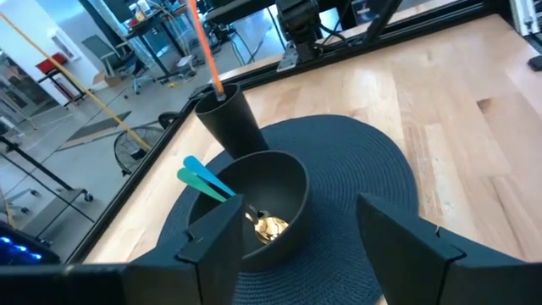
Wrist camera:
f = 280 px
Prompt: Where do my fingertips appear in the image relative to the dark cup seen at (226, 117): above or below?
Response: below

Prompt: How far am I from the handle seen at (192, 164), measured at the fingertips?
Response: ~27.0 cm

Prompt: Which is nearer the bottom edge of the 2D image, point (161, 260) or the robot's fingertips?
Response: point (161, 260)

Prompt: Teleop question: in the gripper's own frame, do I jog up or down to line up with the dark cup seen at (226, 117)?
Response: down

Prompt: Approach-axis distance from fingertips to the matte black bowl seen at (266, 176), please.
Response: ~23.1 cm

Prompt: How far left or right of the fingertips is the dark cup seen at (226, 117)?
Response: left: 8.0 cm

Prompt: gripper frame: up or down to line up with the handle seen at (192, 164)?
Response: down

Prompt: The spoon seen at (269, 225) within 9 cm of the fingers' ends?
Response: no

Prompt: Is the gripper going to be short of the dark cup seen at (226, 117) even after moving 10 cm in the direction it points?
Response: yes

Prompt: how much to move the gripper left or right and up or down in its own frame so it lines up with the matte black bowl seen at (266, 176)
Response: left: 2.0 cm, down: 9.3 cm

